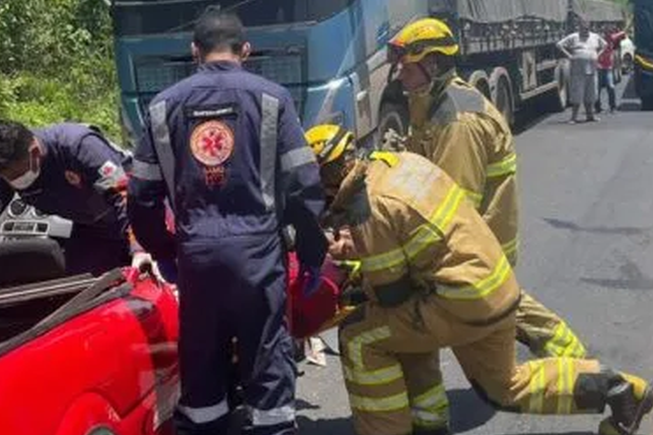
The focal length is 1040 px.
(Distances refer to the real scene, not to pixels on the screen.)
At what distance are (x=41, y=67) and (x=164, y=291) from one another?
10517 mm

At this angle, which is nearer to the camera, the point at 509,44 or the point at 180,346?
the point at 180,346

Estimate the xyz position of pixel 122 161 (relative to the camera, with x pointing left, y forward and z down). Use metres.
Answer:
(0.85, 4.36, -0.24)

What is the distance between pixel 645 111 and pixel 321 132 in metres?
15.2

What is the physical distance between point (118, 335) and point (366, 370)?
116cm

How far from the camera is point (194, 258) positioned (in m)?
3.34

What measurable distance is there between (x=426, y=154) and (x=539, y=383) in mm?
1215

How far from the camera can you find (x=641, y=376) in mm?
4838

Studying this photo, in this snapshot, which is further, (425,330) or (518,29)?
(518,29)

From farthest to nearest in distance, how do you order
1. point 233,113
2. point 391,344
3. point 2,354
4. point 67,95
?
point 67,95 → point 391,344 → point 233,113 → point 2,354

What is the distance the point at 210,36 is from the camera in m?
3.51

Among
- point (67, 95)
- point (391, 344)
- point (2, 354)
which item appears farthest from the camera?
point (67, 95)

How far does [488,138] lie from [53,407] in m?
2.63

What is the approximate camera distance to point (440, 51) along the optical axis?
15.1 feet

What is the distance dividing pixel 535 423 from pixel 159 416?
173cm

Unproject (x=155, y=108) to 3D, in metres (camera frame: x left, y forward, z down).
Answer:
(0.56, 3.43, -0.36)

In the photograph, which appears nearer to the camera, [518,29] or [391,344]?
[391,344]

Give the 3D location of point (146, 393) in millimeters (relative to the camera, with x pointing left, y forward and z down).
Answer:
(564, 3363, 553)

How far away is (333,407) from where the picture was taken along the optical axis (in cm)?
472

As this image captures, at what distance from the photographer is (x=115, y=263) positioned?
440 cm

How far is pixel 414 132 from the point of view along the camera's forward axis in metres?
4.91

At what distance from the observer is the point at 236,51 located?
3547mm

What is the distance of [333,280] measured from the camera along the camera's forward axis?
4224 mm
